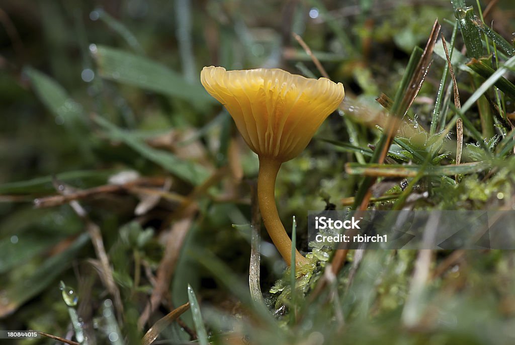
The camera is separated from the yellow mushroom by 8.1 cm.
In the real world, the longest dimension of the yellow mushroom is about 2.7 cm.
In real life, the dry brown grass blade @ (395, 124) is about 3.7 cm long.
